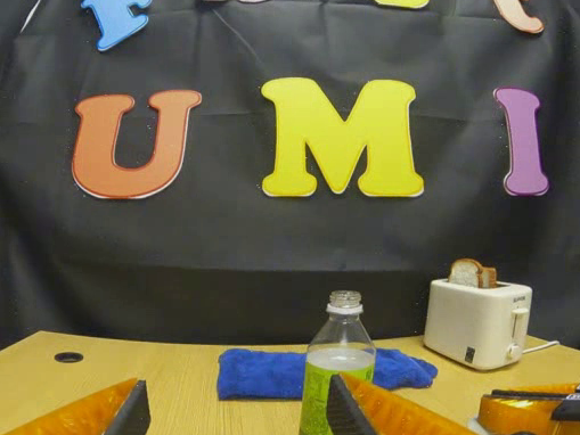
Out of the spot at (443,382) and the spot at (415,226), which one is the farther away?

Probably the spot at (415,226).

Camera-to-spot at (109,116) range?

That's 26 in.

Estimate the camera's range to the spot at (431,337).

Depth: 25 in.

Calculate the distance from the spot at (431,337) to the spot at (459,210).

Roughly 12 in.

Can you tell how far the spot at (201,178) is from the camera?

It's 26 in away.

